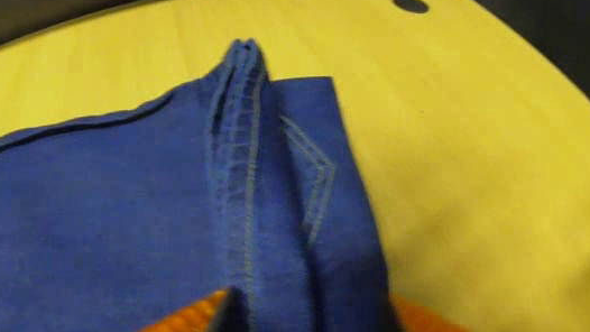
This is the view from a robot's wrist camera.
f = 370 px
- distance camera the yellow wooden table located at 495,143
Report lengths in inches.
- 11.3 inches
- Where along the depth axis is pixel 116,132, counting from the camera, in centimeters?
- 26.0 centimeters
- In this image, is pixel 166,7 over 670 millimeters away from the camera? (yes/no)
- No
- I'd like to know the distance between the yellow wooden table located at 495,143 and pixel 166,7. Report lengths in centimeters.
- 41.3 centimeters
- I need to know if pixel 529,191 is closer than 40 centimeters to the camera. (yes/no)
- Yes
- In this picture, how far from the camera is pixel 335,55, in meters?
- 0.342 meters
